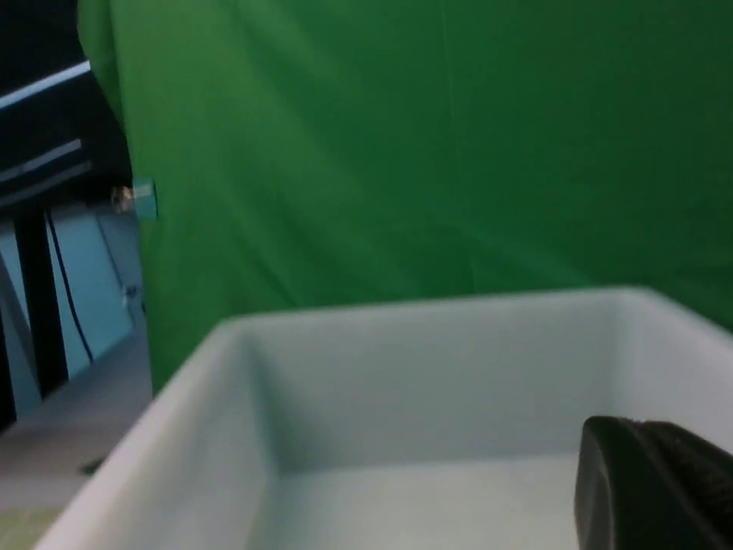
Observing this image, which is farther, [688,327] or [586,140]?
[586,140]

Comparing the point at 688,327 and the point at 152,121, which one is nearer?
the point at 688,327

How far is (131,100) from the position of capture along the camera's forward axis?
2.083ft

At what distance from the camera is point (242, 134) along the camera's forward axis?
63.3 cm

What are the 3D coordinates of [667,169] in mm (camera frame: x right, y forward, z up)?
(275, 629, 96)

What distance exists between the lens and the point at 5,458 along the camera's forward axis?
2.408 ft

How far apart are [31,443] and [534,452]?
0.54 m

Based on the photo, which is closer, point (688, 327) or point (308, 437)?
point (688, 327)

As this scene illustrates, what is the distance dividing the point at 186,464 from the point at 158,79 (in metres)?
0.36

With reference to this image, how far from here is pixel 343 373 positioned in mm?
636

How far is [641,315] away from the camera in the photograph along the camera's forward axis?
1.964 feet

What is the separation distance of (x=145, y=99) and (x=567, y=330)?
0.44 m

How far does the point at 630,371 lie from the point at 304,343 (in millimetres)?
294

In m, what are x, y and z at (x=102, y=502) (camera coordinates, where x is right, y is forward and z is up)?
(-0.127, 0.335, -0.110)

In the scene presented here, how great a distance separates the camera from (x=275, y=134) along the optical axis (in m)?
0.64

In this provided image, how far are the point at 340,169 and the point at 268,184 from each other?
6.9 cm

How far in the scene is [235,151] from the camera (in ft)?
2.08

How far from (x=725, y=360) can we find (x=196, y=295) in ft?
1.48

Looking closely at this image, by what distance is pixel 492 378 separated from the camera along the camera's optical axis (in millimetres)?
632

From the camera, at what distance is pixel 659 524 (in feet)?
0.27

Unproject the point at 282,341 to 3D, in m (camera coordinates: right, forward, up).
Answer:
(-0.076, 0.631, -0.061)
